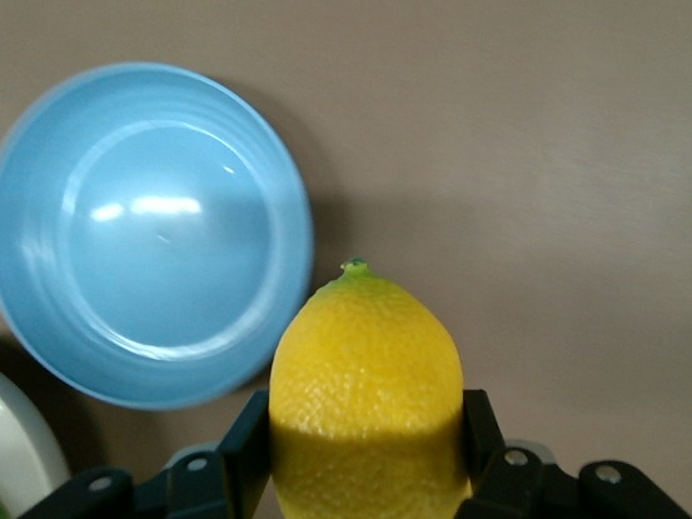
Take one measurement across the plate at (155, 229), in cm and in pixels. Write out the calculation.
Real span ≈ 19.8 cm
Edge pixels: (155, 63), (155, 408)
Apparent span = 408 - 63 = 345 px
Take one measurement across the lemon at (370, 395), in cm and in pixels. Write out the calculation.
Real span ≈ 5.4 cm
Edge pixels: (270, 399), (461, 392)
Apparent span = √((461 - 270)² + (399 - 392)²) = 191 px
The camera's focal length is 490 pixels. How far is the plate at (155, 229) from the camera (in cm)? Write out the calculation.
Depth = focal length × real span / apparent span = 490 × 19.8 / 345 = 28.1 cm
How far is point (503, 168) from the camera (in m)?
0.28
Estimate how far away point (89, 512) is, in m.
0.10
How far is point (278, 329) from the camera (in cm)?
27.9
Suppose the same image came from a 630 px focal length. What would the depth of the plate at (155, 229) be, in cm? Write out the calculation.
Depth = focal length × real span / apparent span = 630 × 19.8 / 345 = 36.2 cm
